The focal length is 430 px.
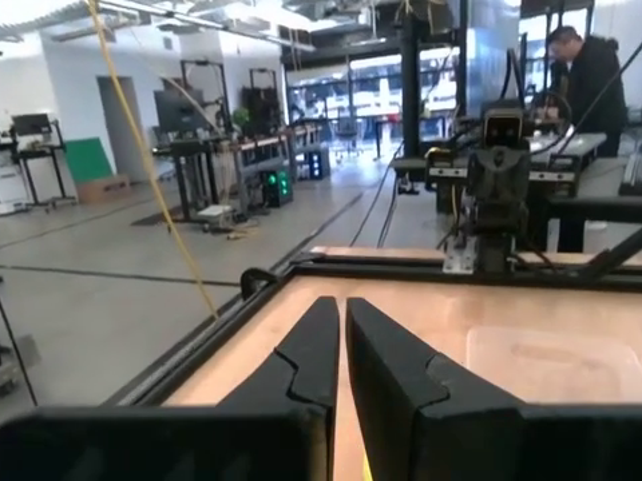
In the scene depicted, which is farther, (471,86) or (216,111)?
(216,111)

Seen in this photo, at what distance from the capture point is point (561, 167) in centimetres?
54.8

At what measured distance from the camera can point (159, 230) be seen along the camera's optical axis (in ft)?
15.991

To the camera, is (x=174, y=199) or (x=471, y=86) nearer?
(x=471, y=86)

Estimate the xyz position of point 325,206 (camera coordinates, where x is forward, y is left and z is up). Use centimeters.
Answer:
(521.8, -5.1, 40.7)

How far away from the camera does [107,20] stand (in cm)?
539.9

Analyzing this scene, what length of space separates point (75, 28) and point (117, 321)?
5.023 meters

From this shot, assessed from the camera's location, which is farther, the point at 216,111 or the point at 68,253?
the point at 216,111

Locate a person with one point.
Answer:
[589, 74]

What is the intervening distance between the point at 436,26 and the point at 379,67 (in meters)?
4.614

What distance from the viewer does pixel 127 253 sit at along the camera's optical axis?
4.113m

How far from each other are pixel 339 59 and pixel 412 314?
18.442 ft

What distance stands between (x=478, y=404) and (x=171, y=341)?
8.453ft

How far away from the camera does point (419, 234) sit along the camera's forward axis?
3.621 metres

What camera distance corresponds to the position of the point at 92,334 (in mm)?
2554

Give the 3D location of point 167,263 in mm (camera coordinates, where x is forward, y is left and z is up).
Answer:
(3718, 1335, -205)

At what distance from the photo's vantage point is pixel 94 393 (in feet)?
6.513

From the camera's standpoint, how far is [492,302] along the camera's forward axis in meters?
0.677
